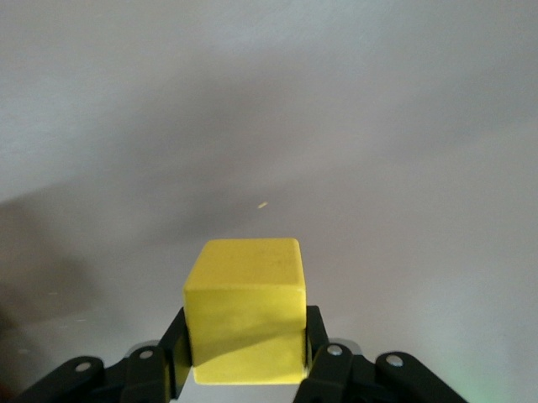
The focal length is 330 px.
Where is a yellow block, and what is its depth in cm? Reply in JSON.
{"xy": [245, 289], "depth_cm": 12.6}
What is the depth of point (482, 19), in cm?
28.4
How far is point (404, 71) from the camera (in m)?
0.305
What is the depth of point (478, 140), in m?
0.332
